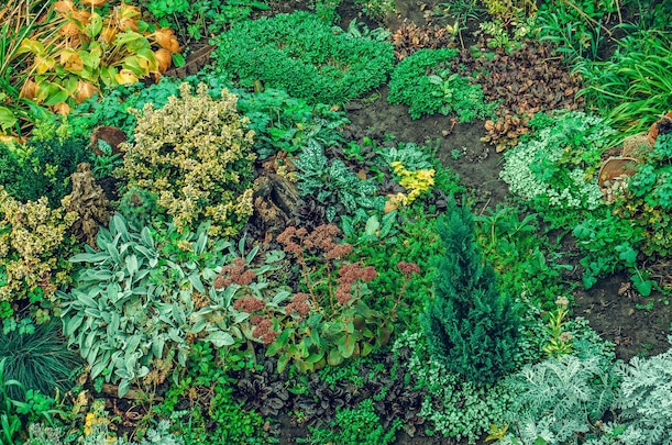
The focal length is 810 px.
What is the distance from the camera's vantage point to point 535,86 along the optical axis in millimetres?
8347

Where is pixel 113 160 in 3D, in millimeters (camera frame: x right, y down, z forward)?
(-2106, -584, 7649)

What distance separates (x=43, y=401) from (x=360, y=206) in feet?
10.4

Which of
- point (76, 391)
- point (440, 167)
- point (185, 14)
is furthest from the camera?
point (185, 14)

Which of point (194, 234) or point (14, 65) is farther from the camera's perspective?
point (14, 65)

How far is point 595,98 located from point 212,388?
4772mm

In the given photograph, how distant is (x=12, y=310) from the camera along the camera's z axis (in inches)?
265

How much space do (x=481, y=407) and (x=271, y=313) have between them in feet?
6.06

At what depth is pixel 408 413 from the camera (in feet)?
20.1

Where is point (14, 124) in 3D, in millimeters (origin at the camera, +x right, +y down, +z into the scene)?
(-3380, -1030, 8491)

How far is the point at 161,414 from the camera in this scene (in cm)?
630

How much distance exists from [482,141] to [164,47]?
148 inches

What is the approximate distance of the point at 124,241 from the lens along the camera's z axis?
6.99 m

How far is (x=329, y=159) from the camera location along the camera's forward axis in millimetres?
7797

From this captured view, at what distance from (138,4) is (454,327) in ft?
19.7

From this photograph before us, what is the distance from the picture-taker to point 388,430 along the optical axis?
6124 mm

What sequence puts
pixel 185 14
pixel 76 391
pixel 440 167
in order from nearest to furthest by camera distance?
pixel 76 391
pixel 440 167
pixel 185 14

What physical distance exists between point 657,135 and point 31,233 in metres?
5.28

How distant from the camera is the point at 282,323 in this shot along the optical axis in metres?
6.65

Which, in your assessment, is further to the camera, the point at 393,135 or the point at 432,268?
the point at 393,135

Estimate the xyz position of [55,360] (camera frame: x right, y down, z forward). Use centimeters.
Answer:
(-227, 112, 654)

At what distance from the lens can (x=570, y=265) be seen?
6965 mm
